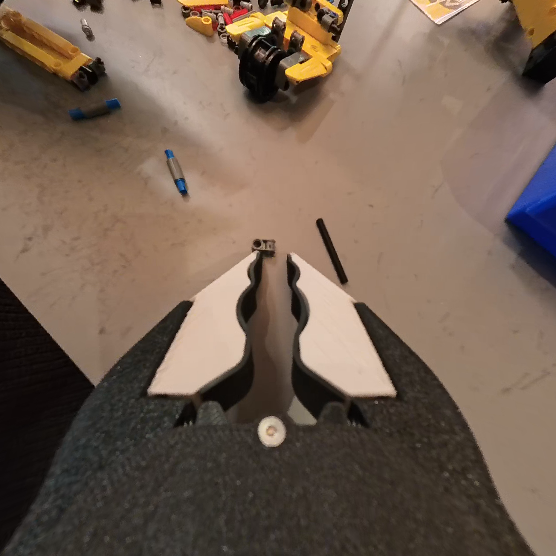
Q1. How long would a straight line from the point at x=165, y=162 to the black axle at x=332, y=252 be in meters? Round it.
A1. 0.13

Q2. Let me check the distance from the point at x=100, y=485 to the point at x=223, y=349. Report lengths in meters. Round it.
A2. 0.04

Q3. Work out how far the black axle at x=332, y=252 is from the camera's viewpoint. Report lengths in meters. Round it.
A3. 0.16

